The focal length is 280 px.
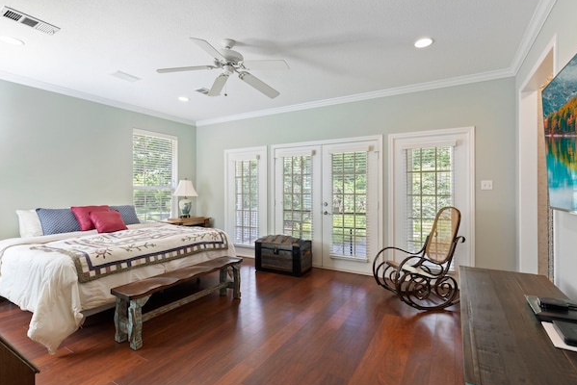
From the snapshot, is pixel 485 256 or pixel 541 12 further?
pixel 485 256

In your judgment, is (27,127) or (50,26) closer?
(50,26)

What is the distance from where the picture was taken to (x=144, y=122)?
16.3 feet

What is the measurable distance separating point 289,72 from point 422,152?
2.05m

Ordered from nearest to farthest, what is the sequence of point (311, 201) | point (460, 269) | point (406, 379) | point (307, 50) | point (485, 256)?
point (406, 379), point (460, 269), point (307, 50), point (485, 256), point (311, 201)

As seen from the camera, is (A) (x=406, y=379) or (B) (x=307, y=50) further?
(B) (x=307, y=50)

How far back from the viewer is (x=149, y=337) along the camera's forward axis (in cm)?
239

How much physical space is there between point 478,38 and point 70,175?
5249 millimetres

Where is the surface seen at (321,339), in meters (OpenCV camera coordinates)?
(0.28, 1.25, 2.35)

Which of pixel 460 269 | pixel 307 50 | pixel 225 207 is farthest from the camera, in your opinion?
pixel 225 207

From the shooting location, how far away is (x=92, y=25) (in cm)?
240

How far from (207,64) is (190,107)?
183cm

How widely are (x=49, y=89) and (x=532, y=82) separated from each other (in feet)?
18.8

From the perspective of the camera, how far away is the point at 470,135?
11.4 ft

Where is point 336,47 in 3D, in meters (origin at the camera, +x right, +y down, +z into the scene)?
(0.48, -1.44, 2.77)

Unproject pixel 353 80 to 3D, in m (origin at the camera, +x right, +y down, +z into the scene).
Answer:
(0.83, -1.45, 3.60)

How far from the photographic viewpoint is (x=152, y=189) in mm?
5120

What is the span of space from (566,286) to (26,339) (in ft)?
13.4

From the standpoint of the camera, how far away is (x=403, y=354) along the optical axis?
6.96 ft

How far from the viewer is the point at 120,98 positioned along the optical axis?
4.38 m

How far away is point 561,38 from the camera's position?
1794 millimetres

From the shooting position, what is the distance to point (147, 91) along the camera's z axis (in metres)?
4.07

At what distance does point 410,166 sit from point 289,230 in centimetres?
218
